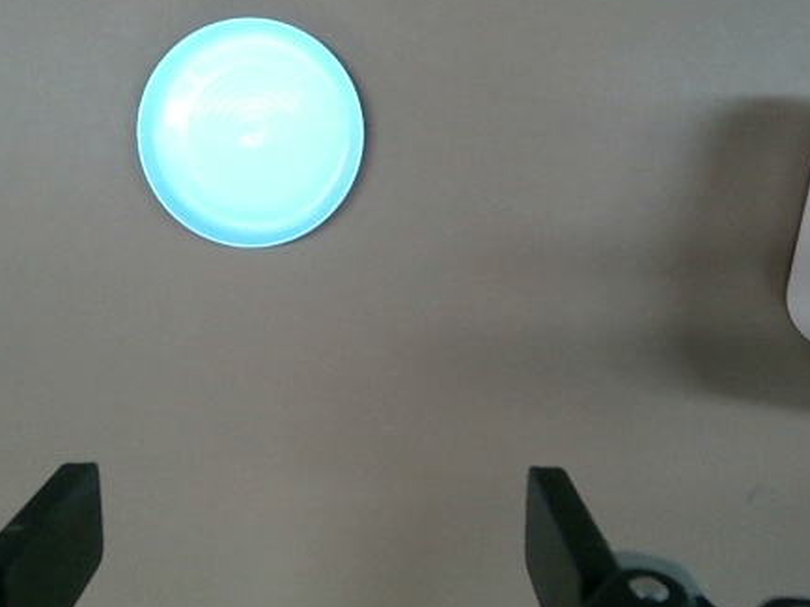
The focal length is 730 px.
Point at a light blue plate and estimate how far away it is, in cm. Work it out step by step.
Location: (251, 124)
Edges: (250, 19), (250, 247)
Span in pixels = 247 − 19 = 228 px
Real span ≈ 18.5 cm
Distance = focal length × real span / span in pixels = 730 × 18.5 / 228 = 59.2 cm
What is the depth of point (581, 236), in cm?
60.7
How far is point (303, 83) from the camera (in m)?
0.59
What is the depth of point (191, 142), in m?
0.60
